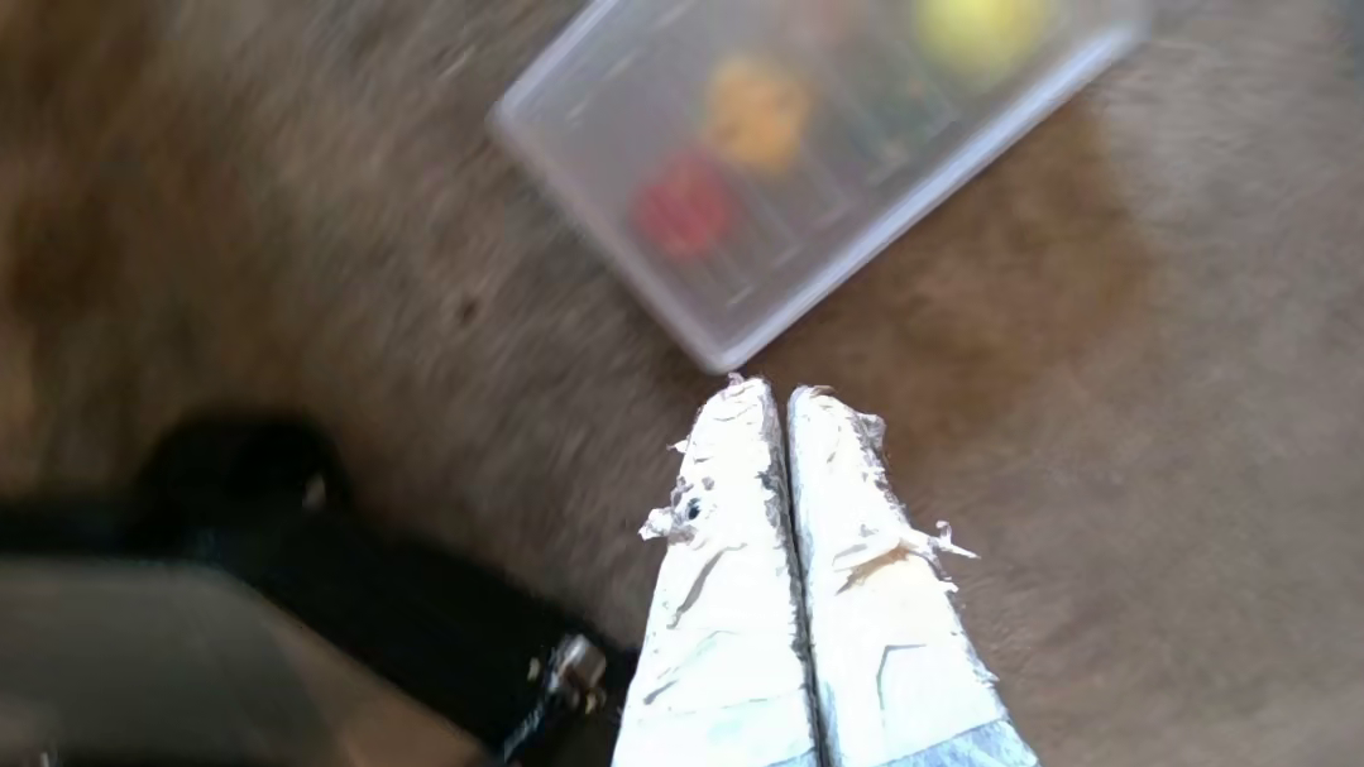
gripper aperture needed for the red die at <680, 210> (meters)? Close to 0.052 m.
